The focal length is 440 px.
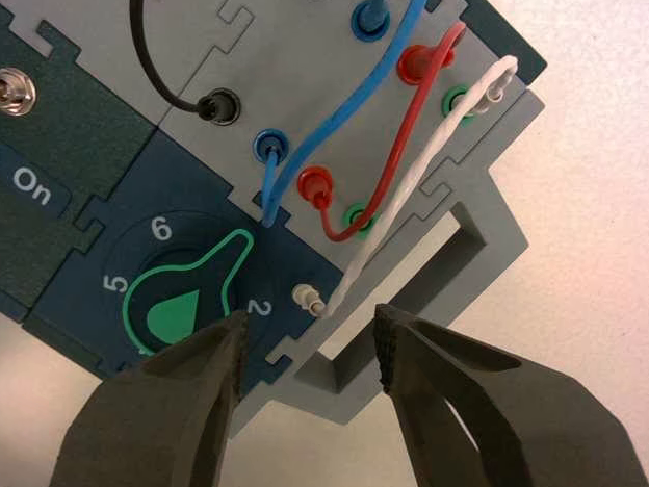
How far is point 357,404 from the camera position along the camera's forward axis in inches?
8.10

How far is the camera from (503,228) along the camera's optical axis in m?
0.186

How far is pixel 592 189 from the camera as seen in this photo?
27.6 centimetres

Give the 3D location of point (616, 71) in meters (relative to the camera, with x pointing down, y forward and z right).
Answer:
(-0.094, 0.257, 0.158)

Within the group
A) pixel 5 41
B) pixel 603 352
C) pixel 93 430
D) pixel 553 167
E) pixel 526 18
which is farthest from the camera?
pixel 603 352

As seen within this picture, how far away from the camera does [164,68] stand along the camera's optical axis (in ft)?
0.515

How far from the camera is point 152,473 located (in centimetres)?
6.6

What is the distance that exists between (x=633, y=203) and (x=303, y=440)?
0.261m

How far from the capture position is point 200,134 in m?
0.165

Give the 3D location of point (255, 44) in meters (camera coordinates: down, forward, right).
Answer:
(-0.072, 0.157, -0.025)

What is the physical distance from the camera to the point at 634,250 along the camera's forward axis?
29.0cm

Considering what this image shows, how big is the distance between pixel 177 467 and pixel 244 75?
0.441ft

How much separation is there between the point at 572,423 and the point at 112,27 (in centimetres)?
17.5

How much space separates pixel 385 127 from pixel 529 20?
13.6 cm

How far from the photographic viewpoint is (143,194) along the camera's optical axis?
169 mm

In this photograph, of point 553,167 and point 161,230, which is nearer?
point 161,230

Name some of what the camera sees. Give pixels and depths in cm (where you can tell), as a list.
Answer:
- green-ringed socket (356, 215): 17.8 cm
- green knob (183, 297): 16.2 cm
- white wire (412, 182)

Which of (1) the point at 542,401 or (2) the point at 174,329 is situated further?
(2) the point at 174,329
